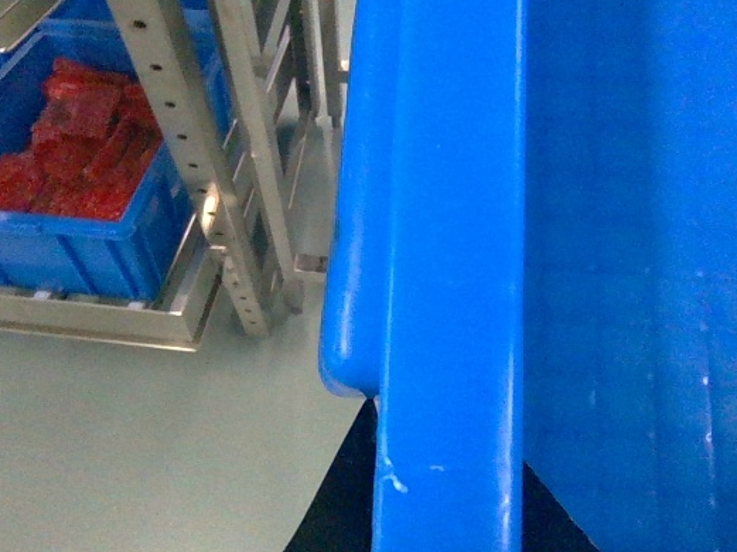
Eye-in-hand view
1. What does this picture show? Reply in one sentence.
It shows a close view of a large blue plastic surface with a raised rim, with metal framing and a container of red items behind it on the left.
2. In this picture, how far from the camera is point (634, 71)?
24.9 cm.
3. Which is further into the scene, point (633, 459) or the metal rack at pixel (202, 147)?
The metal rack at pixel (202, 147).
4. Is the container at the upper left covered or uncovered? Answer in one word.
Uncovered
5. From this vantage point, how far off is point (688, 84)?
24.7 cm.
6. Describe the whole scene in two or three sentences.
A large, smooth blue plastic object fills the right side of the view, with a dark shape partly visible beneath it at the bottom. On the left, a blue crate holding red, shiny items sits on a metal frame, next to metal posts with rows of holes. A plain grey floor is visible below.
